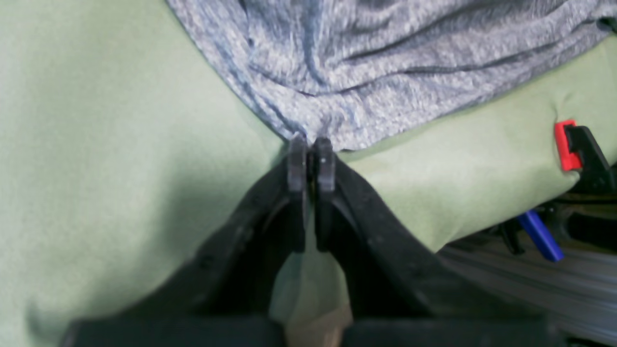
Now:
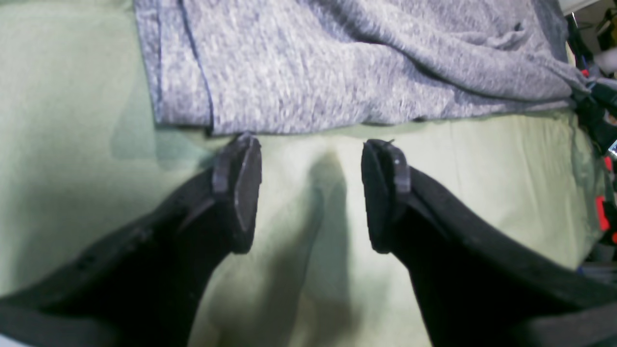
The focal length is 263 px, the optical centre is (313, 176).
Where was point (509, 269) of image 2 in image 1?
on the gripper
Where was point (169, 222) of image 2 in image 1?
on the gripper
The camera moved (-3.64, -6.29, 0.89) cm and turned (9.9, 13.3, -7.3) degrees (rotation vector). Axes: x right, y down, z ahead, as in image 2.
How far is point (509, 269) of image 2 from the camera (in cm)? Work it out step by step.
Same point in image 1: it moves with the camera, so can't triangulate
Estimated depth ≈ 5.2 cm
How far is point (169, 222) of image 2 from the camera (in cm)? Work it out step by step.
Same point in image 1: it moves with the camera, so can't triangulate
Estimated depth ≈ 6.6 cm
